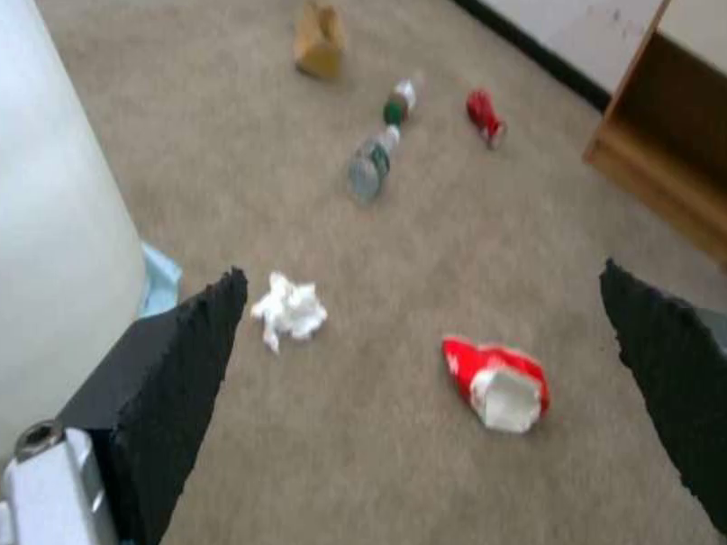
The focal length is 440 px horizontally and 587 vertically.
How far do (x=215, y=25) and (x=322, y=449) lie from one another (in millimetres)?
819

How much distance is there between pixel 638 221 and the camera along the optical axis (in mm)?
1031

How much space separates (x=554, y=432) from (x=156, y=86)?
2.735ft

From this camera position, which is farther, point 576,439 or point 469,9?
point 469,9

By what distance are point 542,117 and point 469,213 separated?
0.499m

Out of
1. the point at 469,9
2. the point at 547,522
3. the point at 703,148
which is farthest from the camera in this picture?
the point at 469,9

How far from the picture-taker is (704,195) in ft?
3.345

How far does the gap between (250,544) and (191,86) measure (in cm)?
68.0

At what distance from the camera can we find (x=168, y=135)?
31.03 inches

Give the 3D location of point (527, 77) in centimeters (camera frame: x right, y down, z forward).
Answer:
(51.0, -45.4, 133.9)

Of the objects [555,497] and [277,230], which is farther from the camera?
[277,230]

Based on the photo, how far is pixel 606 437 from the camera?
2.115 feet

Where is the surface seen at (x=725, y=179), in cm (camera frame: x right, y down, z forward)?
(94.2, -18.2, 108.0)

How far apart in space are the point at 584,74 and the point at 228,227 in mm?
1186

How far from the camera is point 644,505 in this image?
0.591 metres

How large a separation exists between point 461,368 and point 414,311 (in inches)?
4.53

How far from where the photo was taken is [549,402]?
25.88 inches

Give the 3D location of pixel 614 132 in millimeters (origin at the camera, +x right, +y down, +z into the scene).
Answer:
(657, -274, 1108)

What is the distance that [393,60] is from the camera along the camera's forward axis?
1170mm

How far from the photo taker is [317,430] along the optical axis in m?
0.549

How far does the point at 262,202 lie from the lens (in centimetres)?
75.2

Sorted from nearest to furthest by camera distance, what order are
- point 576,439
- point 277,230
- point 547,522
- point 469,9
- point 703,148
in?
point 547,522 → point 576,439 → point 277,230 → point 703,148 → point 469,9

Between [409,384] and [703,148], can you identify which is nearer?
[409,384]
